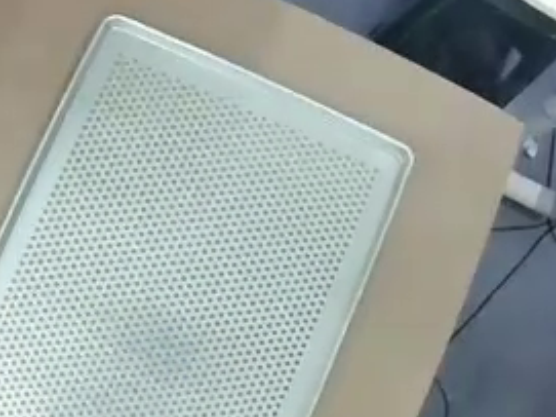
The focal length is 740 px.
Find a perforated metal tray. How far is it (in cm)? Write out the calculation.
Location: (154, 325)
Edges: (7, 222), (331, 362)
Apparent size = sqrt((331 - 7)^2 + (362 - 222)^2) = 353 px
Actual size: about 30.7 cm
Distance from the camera = focal length * actual size / apparent size = 740 * 30.7 / 353 = 64.4 cm
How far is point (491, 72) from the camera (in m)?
1.408
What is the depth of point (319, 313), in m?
0.643
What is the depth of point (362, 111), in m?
0.664
